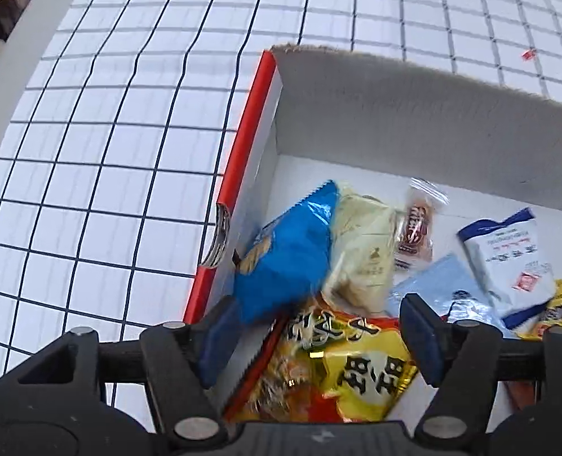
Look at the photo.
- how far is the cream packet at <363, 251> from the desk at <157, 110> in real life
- 20.7 cm or so.
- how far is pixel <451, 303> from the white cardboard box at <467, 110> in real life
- 11.9 cm or so.
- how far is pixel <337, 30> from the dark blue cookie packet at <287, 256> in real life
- 24.1 cm or so.
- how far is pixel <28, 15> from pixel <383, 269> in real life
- 47.6 cm or so.
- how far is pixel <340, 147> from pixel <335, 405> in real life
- 16.7 cm or so.
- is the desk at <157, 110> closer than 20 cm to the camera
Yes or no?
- No.
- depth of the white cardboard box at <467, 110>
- 21.8 cm, roughly.
